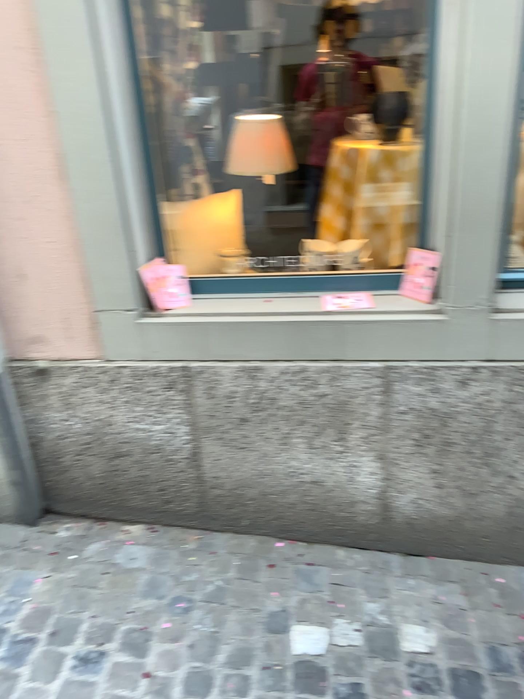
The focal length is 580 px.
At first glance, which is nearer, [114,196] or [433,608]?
[114,196]

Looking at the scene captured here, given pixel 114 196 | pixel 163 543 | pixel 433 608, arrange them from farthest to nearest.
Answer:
pixel 163 543, pixel 433 608, pixel 114 196

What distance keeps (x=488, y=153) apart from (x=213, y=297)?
2.99ft

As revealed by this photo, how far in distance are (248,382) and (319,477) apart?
0.42 meters

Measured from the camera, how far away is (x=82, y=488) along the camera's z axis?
6.93 feet

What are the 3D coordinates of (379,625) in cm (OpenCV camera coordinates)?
(36, 86, 175)

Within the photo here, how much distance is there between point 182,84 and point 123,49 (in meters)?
0.37

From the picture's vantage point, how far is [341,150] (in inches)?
82.6

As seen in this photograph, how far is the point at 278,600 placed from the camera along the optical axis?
183 cm

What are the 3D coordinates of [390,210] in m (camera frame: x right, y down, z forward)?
(0.45, -0.45, 1.99)

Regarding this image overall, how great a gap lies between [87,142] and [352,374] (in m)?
1.02

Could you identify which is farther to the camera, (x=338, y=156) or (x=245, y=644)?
(x=338, y=156)

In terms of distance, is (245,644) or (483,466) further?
(483,466)

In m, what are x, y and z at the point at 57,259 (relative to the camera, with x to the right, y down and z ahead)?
(-0.63, -0.25, 1.78)

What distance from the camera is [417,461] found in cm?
187

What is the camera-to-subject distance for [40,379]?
195 cm

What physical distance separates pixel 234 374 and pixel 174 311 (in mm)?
275

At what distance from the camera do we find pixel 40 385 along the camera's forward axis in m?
1.96

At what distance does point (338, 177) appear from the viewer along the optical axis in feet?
6.97

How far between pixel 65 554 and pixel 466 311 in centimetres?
153

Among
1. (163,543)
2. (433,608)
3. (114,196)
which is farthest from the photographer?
(163,543)

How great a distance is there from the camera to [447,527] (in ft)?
6.41

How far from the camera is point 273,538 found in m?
2.06
